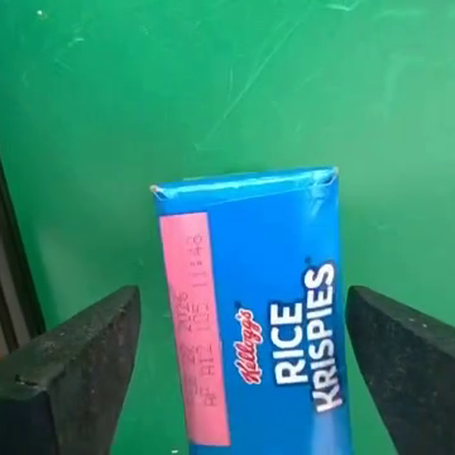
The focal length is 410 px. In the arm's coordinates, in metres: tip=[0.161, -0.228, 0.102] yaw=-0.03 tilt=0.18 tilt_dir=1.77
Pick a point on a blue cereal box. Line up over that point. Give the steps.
Blue cereal box: at (247, 223)
Going straight down, the gripper lands at: (244, 302)
Offset right in the picture ≈ -0.001 m
Offset up in the picture ≈ 0.024 m
Picture right, in the arm's axes = (cos(yaw), sin(yaw)) = (cos(-0.03), sin(-0.03)) = (1.000, -0.030)
Picture up, in the arm's axes = (-sin(yaw), cos(yaw)) = (0.030, 1.000)
Move = offset right · picture right + offset up · picture up = -0.001 · (1.000, -0.030) + 0.024 · (0.030, 1.000) = (0.000, 0.024) m
New position = tip + move = (0.161, -0.228) + (0.000, 0.024) = (0.161, -0.204) m
Length of the move = √(0.000² + 0.024²) = 0.024 m
Lined up to begin with (within 0.02 m)? 0.024 ≥ 0.02, so no
